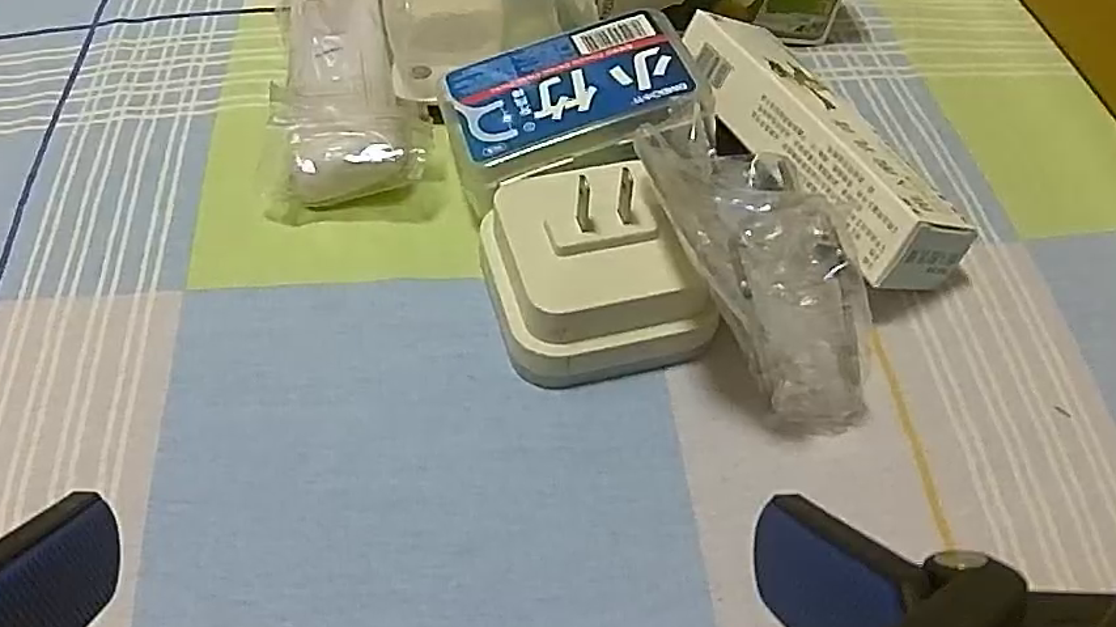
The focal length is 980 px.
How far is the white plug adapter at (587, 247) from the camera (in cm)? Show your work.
Physical span ≈ 6.1 cm
Opposite edges: (567, 171), (622, 373)
Span in the image = √((622 − 567)² + (373 − 171)²) = 209 px
Distance = focal length × physical span / span in the image = 980 × 6.1 / 209 = 28.6 cm
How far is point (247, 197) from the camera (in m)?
0.34
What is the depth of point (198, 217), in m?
0.34
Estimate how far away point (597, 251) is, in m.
0.27
